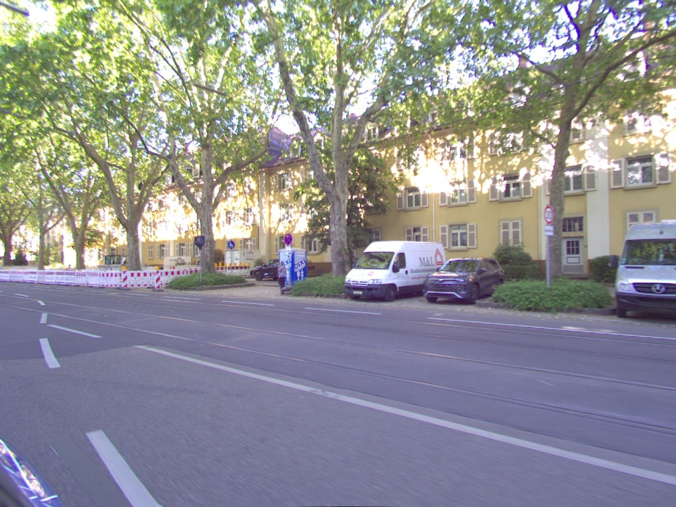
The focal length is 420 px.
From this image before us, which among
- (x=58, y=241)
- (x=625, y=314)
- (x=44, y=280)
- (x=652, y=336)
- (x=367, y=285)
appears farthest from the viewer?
(x=58, y=241)

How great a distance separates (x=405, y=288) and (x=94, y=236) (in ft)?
184

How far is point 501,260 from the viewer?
23.7 meters

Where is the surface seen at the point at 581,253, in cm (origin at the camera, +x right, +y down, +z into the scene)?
(1385, -1, 2362)

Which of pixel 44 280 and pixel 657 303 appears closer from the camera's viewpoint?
pixel 657 303

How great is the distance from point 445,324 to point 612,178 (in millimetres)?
18401

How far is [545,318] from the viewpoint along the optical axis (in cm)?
1174

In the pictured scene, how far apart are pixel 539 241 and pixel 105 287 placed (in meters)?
27.5

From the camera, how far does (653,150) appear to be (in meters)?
21.5

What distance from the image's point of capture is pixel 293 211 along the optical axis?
1512 inches

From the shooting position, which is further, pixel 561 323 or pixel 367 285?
pixel 367 285

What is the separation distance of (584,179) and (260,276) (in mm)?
22008

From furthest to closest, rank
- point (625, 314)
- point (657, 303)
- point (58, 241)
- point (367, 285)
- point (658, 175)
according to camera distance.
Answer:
point (58, 241)
point (658, 175)
point (367, 285)
point (625, 314)
point (657, 303)

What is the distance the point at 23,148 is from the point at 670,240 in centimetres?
4221

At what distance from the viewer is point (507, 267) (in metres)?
23.4

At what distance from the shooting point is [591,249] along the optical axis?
2309 cm

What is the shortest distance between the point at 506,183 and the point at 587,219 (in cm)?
523

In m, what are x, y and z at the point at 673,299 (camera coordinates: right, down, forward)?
(7.95, 1.07, 9.78)

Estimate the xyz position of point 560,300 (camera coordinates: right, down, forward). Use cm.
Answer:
(657, 135, 1228)

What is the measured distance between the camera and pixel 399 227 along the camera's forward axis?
1230 inches

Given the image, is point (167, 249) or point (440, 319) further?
point (167, 249)

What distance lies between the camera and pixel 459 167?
28.3 meters

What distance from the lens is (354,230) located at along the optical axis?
29013 mm
